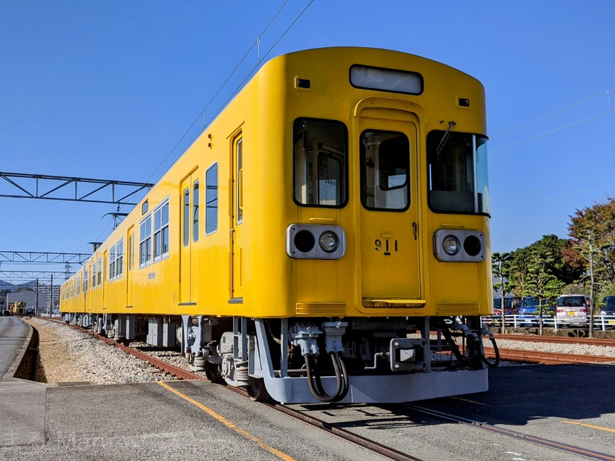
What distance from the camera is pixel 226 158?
7.08 meters

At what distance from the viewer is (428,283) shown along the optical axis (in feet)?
20.8

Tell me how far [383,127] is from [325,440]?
3.01m

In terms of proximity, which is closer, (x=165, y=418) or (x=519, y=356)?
(x=165, y=418)

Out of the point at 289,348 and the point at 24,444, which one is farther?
the point at 289,348

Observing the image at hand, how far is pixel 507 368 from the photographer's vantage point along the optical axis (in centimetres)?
1127

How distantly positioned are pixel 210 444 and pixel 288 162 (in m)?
2.55

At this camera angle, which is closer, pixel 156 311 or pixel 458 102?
pixel 458 102

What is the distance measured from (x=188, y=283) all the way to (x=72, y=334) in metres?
23.8

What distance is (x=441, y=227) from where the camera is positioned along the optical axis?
21.5 ft

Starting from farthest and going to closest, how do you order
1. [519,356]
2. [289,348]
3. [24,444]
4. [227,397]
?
[519,356], [227,397], [289,348], [24,444]

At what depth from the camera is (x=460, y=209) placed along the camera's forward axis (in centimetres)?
673

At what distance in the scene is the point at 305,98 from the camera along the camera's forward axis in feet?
20.5

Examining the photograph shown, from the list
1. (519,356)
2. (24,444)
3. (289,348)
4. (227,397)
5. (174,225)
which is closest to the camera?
(24,444)

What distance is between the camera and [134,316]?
15952mm

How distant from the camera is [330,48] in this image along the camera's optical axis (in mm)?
6413

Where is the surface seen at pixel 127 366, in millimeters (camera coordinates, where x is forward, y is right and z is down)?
(12671, -3470, 2619)

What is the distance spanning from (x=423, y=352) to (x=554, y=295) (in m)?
26.4

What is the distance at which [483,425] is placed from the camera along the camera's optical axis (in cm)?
617

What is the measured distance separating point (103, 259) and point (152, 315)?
768 cm

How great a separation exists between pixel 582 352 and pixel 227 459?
42.7ft

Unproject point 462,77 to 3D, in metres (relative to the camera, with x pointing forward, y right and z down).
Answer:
(7.03, 1.63, -1.62)

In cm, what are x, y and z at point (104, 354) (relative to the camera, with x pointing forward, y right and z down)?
(1624, -501, 307)
